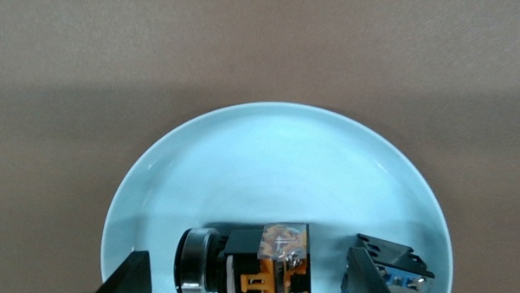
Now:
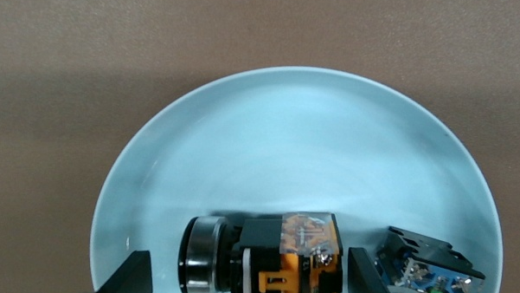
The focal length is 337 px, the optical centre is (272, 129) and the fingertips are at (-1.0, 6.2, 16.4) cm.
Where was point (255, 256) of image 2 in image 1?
[237, 261]
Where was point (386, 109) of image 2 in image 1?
[350, 134]
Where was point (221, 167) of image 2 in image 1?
[213, 184]
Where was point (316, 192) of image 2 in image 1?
[294, 205]
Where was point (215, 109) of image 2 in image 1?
[207, 135]
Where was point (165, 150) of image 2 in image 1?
[166, 169]
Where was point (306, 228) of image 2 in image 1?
[283, 237]
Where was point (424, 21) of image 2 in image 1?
[380, 57]
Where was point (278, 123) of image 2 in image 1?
[260, 147]
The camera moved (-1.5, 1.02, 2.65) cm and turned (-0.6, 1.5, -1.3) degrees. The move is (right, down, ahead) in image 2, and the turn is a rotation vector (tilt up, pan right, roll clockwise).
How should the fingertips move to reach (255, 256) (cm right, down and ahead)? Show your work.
Same point in image 1: (237, 261)
Lens distortion: small
With the camera's turn undone = (237, 261) rotated by (0.6, -1.5, 1.3) degrees = (225, 256)
Parallax in x = 225 - 255 = -30 px
Pixels from centre = 225 - 272 = -47 px
Depth = (focal length * move right - pixels from centre * move ahead) / parallax = (337 * (-1.5) - (-47) * 2.65) / (-30) = (-505.5 - (-124.55)) / (-30) = -380.95 / (-30) = 12.7 cm
Right of the camera = (x - centre x) * depth / focal length = (255 - 272) * 12.7 / 337 = -0.6 cm
Down from the camera = (y - centre y) * depth / focal length = (256 - 129) * 12.7 / 337 = 4.8 cm
Offset = (right, down, depth) - fingertips = (-0.6, 4.8, 12.7) - (-1.0, 6.2, 16.4) = (0.4, -1.4, -3.7) cm
Between the fingers? maybe
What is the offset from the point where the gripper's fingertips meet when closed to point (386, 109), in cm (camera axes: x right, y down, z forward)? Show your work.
Same point in image 1: (350, 134)
Lens distortion: small
With the camera's turn undone = (350, 134) rotated by (0.6, -1.5, 1.3) degrees = (341, 132)
Parallax in x = 341 - 386 = -45 px
Pixels from centre = 341 - 272 = 69 px
Depth = (focal length * move right - pixels from centre * move ahead) / parallax = (337 * (-1.5) - 69 * 2.65) / (-45) = (-505.5 - 182.85) / (-45) = -688.35 / (-45) = 15.3 cm
Right of the camera = (x - centre x) * depth / focal length = (386 - 272) * 15.3 / 337 = 5.2 cm
Down from the camera = (y - centre y) * depth / focal length = (109 - 129) * 15.3 / 337 = -0.9 cm
Offset = (right, down, depth) - fingertips = (5.2, -0.9, 15.3) - (-1.0, 6.2, 16.4) = (6.2, -7.1, -1.1) cm
Between the fingers? no
